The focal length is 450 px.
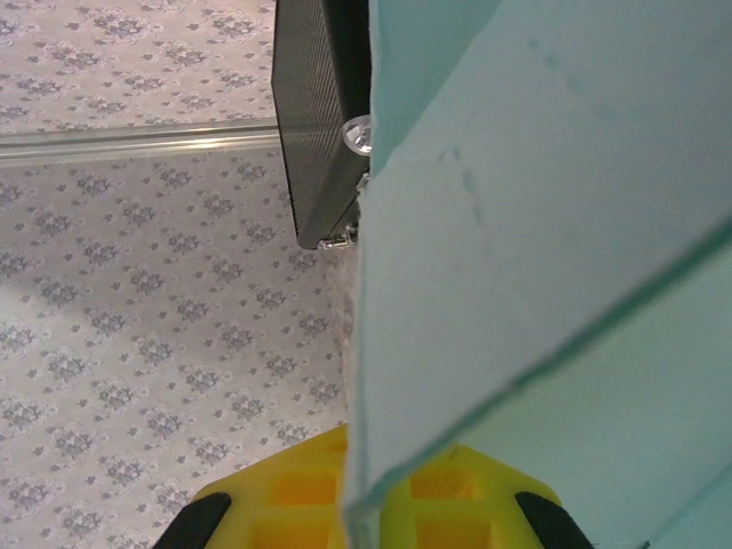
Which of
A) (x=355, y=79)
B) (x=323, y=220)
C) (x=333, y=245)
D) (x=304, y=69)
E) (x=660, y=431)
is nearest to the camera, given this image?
(x=660, y=431)

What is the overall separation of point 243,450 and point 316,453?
72.6cm

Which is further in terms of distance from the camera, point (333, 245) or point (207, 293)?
point (207, 293)

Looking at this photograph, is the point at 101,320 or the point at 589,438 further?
the point at 101,320

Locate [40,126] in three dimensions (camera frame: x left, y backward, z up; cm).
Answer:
(50.5, -68.3, 23.0)

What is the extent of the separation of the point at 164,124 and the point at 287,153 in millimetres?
404

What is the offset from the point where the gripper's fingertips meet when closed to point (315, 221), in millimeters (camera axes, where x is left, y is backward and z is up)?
(45, -283, 81)

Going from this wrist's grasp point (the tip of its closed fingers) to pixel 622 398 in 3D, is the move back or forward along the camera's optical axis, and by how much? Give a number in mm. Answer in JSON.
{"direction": "forward", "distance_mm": 37}

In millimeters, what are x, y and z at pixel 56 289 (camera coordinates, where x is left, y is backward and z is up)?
(493, -701, -24)

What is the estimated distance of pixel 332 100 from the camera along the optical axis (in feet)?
0.775

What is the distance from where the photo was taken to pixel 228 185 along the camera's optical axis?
2.589 feet

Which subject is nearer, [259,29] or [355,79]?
[355,79]

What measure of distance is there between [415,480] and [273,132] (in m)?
0.804

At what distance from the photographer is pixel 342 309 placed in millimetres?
655

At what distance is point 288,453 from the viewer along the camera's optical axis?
0.076 m

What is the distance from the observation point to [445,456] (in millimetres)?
74

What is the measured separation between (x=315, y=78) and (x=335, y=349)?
57.3 cm

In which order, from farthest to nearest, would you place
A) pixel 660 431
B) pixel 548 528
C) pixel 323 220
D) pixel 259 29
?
pixel 259 29
pixel 323 220
pixel 660 431
pixel 548 528

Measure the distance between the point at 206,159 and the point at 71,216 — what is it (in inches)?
9.28

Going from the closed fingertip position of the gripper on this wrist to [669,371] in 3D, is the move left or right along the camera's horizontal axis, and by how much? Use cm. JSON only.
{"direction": "right", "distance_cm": 8.3}

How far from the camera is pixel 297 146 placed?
38.3 cm

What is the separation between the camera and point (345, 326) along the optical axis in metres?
0.659

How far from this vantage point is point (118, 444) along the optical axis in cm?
68.6

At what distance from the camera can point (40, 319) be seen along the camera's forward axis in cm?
69.0

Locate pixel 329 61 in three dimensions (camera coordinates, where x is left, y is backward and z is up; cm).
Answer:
(1.9, -22.9, 11.0)

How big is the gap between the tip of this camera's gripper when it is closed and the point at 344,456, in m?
0.020

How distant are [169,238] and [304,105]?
523mm
